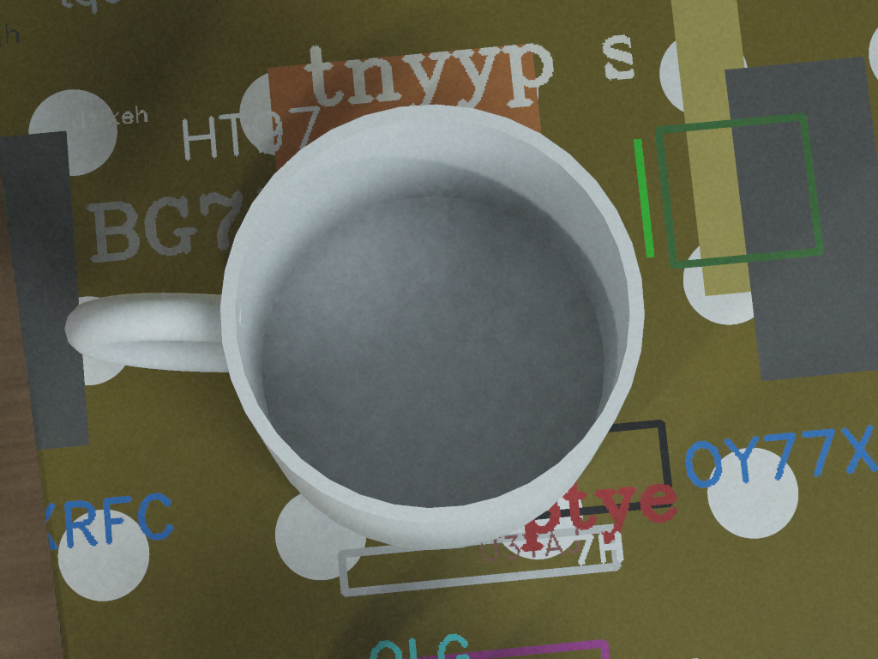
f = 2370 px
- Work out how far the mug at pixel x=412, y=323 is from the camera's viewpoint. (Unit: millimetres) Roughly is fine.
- About 558mm.
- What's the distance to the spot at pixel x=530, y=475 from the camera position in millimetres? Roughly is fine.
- About 552mm.
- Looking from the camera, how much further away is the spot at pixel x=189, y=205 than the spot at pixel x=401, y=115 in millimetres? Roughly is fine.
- About 77mm.
